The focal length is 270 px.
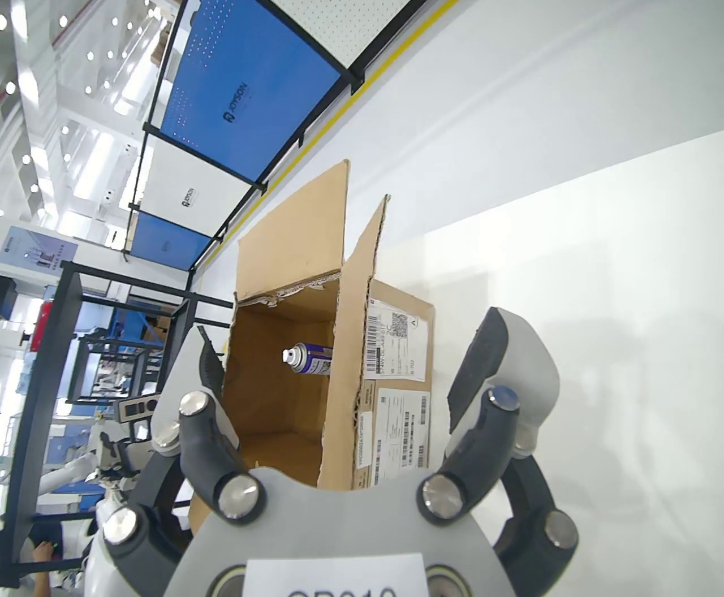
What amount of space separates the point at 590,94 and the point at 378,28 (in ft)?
4.84

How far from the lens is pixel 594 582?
19.4 centimetres

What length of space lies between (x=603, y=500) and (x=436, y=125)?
1489mm

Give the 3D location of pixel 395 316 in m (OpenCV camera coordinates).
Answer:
(0.050, 0.015, 0.305)

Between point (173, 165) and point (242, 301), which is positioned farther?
point (173, 165)

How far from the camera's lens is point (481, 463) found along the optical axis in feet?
0.20

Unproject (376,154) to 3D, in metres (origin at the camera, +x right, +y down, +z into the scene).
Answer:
(0.156, -0.888, 1.566)

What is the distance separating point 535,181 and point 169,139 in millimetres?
2844

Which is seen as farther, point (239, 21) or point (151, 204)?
point (151, 204)

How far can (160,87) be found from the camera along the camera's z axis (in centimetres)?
188.4

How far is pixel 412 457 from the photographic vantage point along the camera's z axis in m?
0.31

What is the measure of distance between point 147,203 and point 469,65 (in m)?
3.41

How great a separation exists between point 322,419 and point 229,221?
355.0 centimetres

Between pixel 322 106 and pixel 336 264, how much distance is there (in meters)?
2.38

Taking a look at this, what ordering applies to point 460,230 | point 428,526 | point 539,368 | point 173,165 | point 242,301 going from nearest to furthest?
point 428,526 < point 539,368 < point 460,230 < point 242,301 < point 173,165

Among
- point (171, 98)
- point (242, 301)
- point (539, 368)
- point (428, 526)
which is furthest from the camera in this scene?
point (171, 98)

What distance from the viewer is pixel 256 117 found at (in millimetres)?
2147

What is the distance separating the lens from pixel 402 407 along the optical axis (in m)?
0.30

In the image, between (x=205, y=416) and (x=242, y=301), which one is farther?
(x=242, y=301)

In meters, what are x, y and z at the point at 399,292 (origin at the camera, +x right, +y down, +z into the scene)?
(0.055, -0.013, 0.312)

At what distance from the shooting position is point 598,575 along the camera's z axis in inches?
7.63

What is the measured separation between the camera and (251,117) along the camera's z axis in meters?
2.15

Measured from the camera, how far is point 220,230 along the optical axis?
11.738ft
